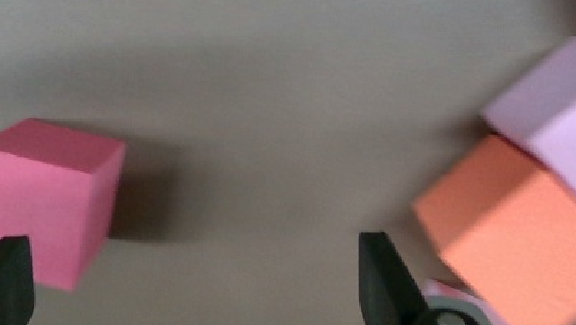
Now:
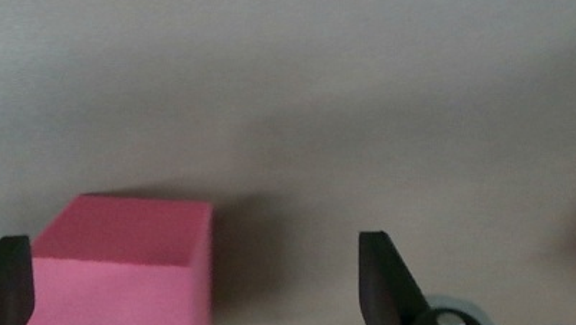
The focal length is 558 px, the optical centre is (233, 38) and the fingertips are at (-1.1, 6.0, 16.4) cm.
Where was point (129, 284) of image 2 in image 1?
[48, 178]
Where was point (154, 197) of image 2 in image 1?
[84, 130]
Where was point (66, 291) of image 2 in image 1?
[3, 177]
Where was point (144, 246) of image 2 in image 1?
[65, 156]
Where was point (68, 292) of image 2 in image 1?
[4, 178]
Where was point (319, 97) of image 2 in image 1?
[222, 79]
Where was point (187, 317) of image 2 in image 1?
[85, 210]
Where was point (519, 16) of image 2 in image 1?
[375, 46]
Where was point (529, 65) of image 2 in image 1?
[376, 84]
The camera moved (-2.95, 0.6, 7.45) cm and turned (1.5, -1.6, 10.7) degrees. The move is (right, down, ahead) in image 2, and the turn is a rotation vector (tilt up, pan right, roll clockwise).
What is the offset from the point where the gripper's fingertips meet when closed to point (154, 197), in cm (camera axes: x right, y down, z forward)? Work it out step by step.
Match in image 1: (84, 130)
Lens distortion: small
With the camera's turn undone = (84, 130) rotated by (-1.5, 1.6, -10.7) degrees = (121, 169)
Shift in x = 121 - 154 = -33 px
Pixels from centre = 121 - 233 = -112 px
Depth = (focal length · move right - pixels from centre · move ahead) / shift = (558 · (-2.95) - (-112) · 7.45) / (-33) = (-1646.1 - (-834.4)) / (-33) = -811.7 / (-33) = 24.6 cm
Right of the camera = (x - centre x) · depth / focal length = (154 - 233) · 24.6 / 558 = -3.5 cm
Down from the camera = (y - centre y) · depth / focal length = (197 - 38) · 24.6 / 558 = 7.0 cm
Offset = (right, down, depth) - fingertips = (-3.5, 7.0, 24.6) - (-1.1, 6.0, 16.4) = (-2.4, 1.0, 8.2) cm
Between the fingers? no
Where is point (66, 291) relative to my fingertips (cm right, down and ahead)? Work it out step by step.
Match in image 1: (3, 177)
Lens distortion: small
With the camera's turn undone = (3, 177) rotated by (-1.5, 1.6, -10.7) degrees = (50, 230)
Shift in y = 230 - 291 = -61 px
Pixels from centre = 230 - 38 = 192 px
Depth = (focal length · move down - pixels from centre · move ahead) / shift = (558 · 0.6 - 192 · 7.45) / (-61) = (334.8 - 1430.4) / (-61) = -1095.6 / (-61) = 18.0 cm
Right of the camera = (x - centre x) · depth / focal length = (66 - 233) · 18.0 / 558 = -5.4 cm
Down from the camera = (y - centre y) · depth / focal length = (291 - 38) · 18.0 / 558 = 8.2 cm
Offset = (right, down, depth) - fingertips = (-5.4, 8.2, 18.0) - (-1.1, 6.0, 16.4) = (-4.3, 2.2, 1.6) cm
Between the fingers? no
